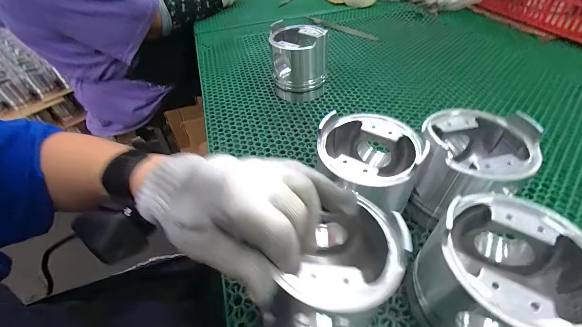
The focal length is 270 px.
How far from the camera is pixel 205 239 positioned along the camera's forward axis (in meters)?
0.166

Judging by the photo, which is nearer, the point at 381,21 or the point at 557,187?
the point at 557,187

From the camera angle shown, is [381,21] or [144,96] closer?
[381,21]

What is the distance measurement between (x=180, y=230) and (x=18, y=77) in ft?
4.600

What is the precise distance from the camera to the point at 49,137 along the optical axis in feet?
0.855

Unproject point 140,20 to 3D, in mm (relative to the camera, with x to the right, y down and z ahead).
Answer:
(-374, -355, 665)

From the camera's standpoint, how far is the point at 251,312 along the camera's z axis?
0.823ft

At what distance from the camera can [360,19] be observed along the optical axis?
0.720 m

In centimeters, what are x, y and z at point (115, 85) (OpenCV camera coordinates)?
(-53.7, -24.0, 82.0)

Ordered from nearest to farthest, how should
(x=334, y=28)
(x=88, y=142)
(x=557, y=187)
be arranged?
(x=88, y=142)
(x=557, y=187)
(x=334, y=28)

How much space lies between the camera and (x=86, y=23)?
65.2 centimetres

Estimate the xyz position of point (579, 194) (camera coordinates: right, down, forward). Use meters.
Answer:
(0.342, 0.037, 0.316)

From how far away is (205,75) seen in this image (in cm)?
57.1

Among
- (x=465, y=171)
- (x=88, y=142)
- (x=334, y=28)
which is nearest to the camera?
(x=465, y=171)

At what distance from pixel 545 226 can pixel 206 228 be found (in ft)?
0.773

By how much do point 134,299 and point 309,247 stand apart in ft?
1.013

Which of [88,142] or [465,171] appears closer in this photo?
[465,171]

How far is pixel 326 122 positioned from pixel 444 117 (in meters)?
0.125

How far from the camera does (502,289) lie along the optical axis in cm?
16.6

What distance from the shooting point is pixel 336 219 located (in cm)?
21.1

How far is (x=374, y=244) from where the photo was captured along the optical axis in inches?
8.37

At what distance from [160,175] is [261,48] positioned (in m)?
0.532

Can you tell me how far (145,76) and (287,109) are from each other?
658mm
